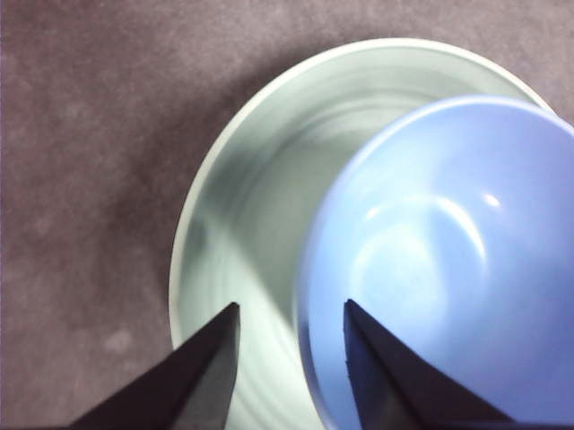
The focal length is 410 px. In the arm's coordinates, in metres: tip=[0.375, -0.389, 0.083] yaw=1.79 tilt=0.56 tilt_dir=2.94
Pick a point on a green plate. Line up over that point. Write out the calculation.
Green plate: pixel (252, 206)
Spot straight below the gripper: (296, 313)
Offset right in the image ≈ -0.008 m
Offset up in the image ≈ 0.040 m
Image right, in the arm's axes = (cos(yaw), sin(yaw)) = (cos(1.79), sin(1.79)) = (-0.217, 0.976)
Image up, in the arm's axes = (-sin(yaw), cos(yaw)) = (-0.976, -0.217)
Move = offset right × image right + offset up × image up = -0.008 × (-0.217, 0.976) + 0.040 × (-0.976, -0.217) = (-0.037, -0.016) m
New position = tip + move = (0.375, -0.389) + (-0.037, -0.016) = (0.338, -0.405) m
Distance to move = √((-0.037)² + (-0.016)²) = 0.040 m
Lined up before the move (within 0.02 m)? 0.040 ≥ 0.02, so no
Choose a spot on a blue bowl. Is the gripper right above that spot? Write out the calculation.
Blue bowl: pixel (448, 270)
Spot straight below the gripper: (296, 313)
Offset right in the image ≈ 0.081 m
Offset up in the image ≈ 0.014 m
Image right, in the arm's axes = (cos(yaw), sin(yaw)) = (cos(1.79), sin(1.79)) = (-0.217, 0.976)
Image up, in the arm's axes = (-sin(yaw), cos(yaw)) = (-0.976, -0.217)
Move = offset right × image right + offset up × image up = 0.081 × (-0.217, 0.976) + 0.014 × (-0.976, -0.217) = (-0.031, 0.076) m
New position = tip + move = (0.375, -0.389) + (-0.031, 0.076) = (0.344, -0.313) m
Distance to move = √((-0.031)² + 0.076²) = 0.082 m
Lined up (within 0.02 m)? 0.082 ≥ 0.02, so no
